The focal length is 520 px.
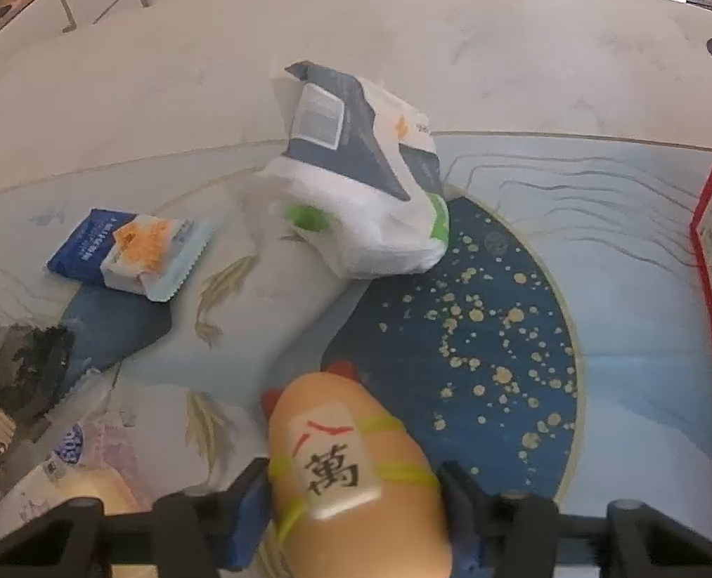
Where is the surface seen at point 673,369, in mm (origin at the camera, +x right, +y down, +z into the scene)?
(133, 30, 189)

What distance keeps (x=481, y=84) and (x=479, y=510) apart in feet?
0.970

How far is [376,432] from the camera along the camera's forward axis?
0.121 metres

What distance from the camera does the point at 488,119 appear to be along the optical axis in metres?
0.297

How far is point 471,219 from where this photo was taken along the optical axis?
0.248 metres

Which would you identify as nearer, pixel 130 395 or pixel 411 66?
pixel 130 395

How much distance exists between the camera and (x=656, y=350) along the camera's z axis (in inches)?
7.68

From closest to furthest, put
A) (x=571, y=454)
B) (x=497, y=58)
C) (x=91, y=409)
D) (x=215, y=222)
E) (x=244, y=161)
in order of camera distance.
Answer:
(x=571, y=454) → (x=91, y=409) → (x=215, y=222) → (x=244, y=161) → (x=497, y=58)

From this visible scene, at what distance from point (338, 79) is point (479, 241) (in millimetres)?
98

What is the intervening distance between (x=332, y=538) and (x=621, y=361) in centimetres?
14.8

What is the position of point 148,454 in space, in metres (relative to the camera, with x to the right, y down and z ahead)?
(-0.084, 0.065, 0.193)

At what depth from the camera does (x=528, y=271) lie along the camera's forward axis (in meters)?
0.226

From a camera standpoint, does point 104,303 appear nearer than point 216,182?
Yes

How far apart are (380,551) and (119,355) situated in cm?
17.0

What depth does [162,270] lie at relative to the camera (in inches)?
9.36

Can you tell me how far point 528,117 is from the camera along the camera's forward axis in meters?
0.296

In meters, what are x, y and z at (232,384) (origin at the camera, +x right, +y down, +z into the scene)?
(-0.051, 0.039, 0.208)

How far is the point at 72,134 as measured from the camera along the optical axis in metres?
0.356

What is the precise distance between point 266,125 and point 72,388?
0.194 m

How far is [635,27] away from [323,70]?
33.6 centimetres

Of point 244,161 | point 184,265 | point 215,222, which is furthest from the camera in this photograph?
point 244,161

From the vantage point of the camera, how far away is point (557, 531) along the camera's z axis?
0.243ft

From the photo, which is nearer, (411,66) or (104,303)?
(104,303)
